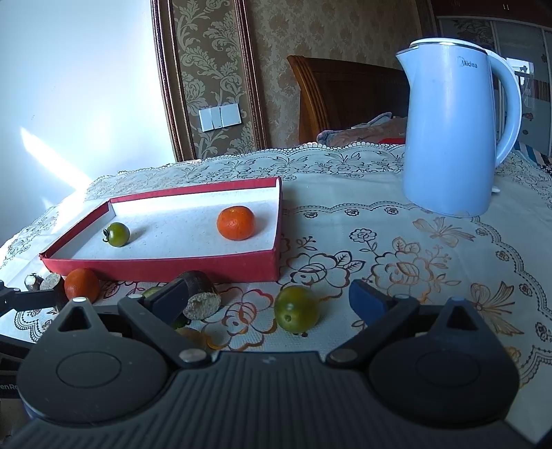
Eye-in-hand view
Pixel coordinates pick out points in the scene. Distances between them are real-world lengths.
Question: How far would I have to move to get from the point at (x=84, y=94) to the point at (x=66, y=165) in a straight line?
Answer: Looks like 27.6 cm.

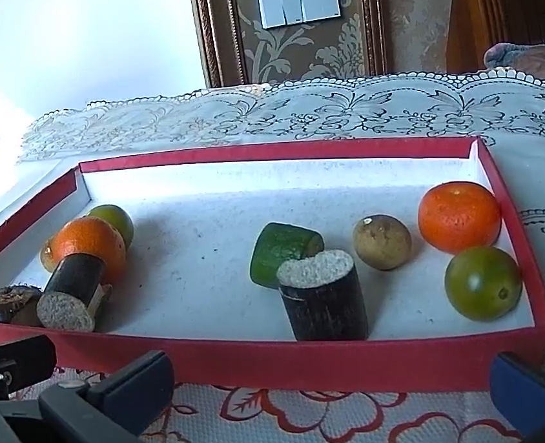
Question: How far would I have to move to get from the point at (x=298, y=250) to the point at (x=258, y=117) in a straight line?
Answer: Looks like 32.5 cm.

